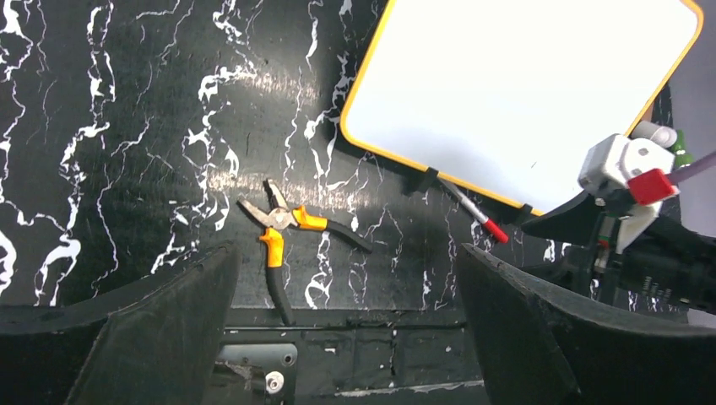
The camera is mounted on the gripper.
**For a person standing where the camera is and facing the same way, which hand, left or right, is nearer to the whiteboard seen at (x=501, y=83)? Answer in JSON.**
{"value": "right"}

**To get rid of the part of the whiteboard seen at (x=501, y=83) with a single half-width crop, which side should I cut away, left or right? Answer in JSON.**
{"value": "right"}

